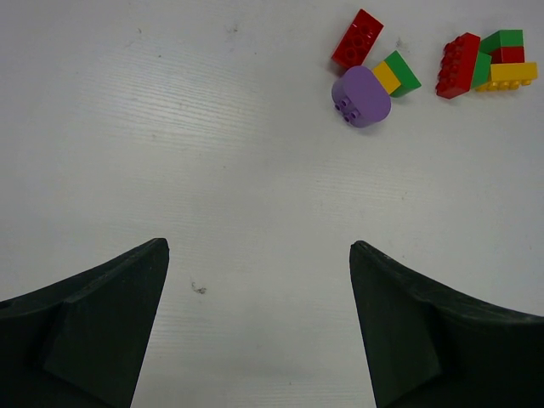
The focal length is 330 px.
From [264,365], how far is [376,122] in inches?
11.17

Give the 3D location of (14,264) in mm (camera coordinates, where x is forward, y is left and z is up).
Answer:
(308, 238, -52)

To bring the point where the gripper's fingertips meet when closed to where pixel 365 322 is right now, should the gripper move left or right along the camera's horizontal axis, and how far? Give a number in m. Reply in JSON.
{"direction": "right", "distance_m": 0.042}

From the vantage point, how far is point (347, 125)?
36.9 centimetres

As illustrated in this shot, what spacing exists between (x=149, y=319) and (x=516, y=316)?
0.116 m

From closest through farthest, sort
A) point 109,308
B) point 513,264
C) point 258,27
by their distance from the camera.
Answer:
1. point 109,308
2. point 258,27
3. point 513,264

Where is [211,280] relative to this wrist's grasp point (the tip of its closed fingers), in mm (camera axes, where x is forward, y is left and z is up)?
(194, 54, -57)

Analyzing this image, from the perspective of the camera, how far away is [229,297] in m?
0.347

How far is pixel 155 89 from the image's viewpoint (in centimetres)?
33.0

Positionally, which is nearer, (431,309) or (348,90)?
(431,309)

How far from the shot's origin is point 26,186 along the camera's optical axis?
1.013ft

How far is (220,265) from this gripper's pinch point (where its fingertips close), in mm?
204

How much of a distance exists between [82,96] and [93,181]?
82mm

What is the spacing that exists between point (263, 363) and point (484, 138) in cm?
37.4

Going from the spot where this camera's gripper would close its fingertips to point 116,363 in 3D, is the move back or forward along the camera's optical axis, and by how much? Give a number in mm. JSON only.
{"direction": "back", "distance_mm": 49}

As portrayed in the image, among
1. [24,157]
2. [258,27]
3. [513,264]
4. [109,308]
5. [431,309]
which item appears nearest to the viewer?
[431,309]

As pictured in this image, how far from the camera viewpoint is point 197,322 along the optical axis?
341 millimetres

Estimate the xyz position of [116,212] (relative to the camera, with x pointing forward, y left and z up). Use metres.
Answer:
(0.324, 0.149, -0.003)

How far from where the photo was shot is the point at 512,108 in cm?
41.2

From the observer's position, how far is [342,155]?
1.210 ft

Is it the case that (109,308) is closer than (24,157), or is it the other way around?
(109,308)

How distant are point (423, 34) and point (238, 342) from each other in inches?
16.11

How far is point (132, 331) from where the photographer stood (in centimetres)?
11.1

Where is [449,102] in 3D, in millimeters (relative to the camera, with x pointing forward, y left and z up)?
(394, -216, 128)

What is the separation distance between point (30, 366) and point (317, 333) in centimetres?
33.5

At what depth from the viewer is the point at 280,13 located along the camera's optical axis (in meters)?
0.353

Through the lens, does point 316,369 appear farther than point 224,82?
Yes
